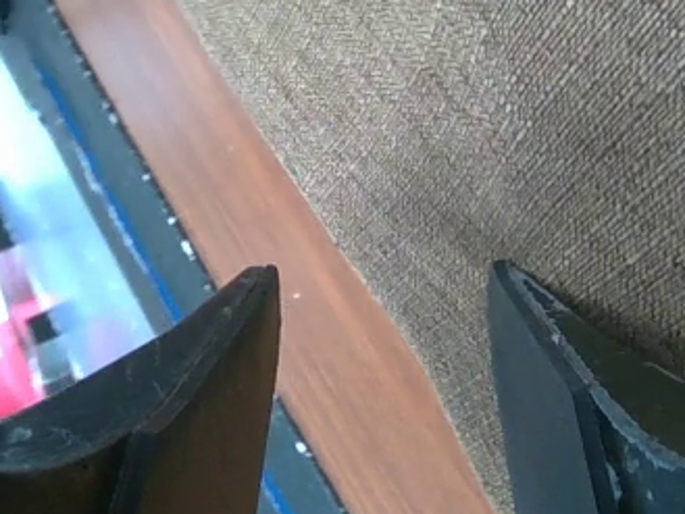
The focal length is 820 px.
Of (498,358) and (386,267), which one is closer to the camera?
(498,358)

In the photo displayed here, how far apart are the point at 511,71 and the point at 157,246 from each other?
0.27 metres

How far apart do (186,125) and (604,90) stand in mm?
192

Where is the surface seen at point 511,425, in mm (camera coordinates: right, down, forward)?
(27, 26, 130)

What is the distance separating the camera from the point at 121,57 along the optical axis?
1.012 ft

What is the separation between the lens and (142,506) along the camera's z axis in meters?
0.07

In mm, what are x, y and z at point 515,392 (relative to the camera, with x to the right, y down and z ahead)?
(26, 20, 124)

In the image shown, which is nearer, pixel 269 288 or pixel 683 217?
pixel 683 217

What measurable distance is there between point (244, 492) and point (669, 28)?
85 millimetres

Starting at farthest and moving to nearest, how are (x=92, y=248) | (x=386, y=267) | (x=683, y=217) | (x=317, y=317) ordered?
(x=92, y=248) → (x=317, y=317) → (x=386, y=267) → (x=683, y=217)

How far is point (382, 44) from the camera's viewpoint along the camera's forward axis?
0.15 metres

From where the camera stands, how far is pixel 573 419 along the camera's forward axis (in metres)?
0.09

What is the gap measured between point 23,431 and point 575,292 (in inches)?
3.35

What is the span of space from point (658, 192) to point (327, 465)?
0.21 metres

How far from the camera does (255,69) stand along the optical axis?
20.0 cm

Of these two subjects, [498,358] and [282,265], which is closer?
[498,358]

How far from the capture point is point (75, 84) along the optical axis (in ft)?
1.25

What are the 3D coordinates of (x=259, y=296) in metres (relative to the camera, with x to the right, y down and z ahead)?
(-0.013, 0.006, 0.129)

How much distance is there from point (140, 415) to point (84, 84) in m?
0.31

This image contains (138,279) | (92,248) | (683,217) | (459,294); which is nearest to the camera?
(683,217)

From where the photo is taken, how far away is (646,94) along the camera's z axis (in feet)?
0.33

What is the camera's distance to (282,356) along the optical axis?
290 millimetres

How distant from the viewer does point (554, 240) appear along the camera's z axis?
0.13 metres
